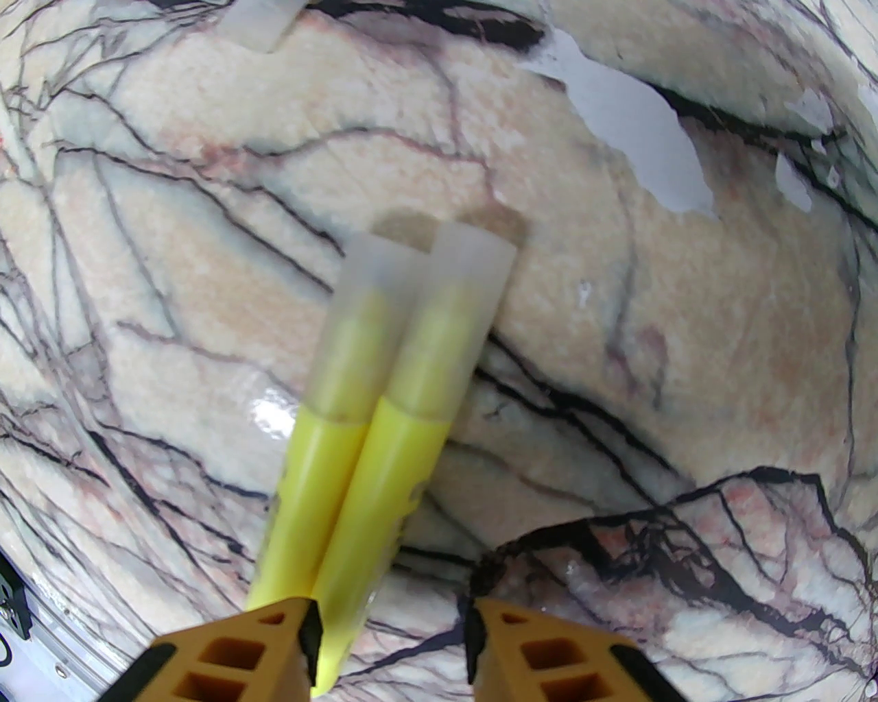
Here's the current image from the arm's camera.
### For the yellow pen seen at column 470, row 262, give the up-or-down offset from the gripper's boresight in the wrist image. (Unit: m)
Up: 0.062 meters

### left or right to line up w/ the yellow pen seen at column 470, row 262?
Right

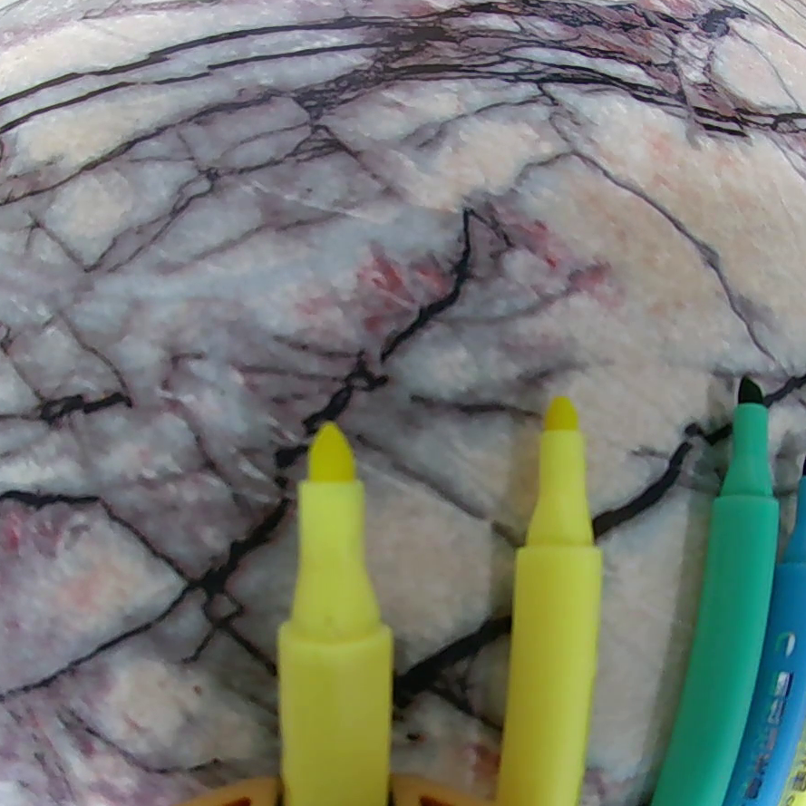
### For the yellow marker seen at column 334, row 640, give the up-or-down offset from the gripper's boresight in the wrist image. (Unit: m)
Up: 0.031 meters

### left or right to line up w/ the blue pen seen at column 801, row 591?
Right

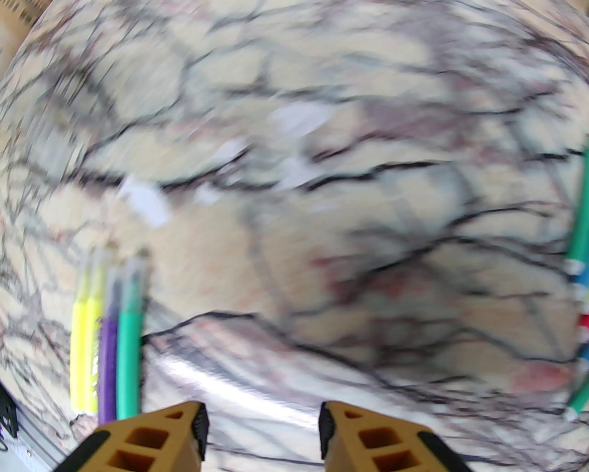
### left or right to line up w/ the green pen seen at column 135, row 268?
Left

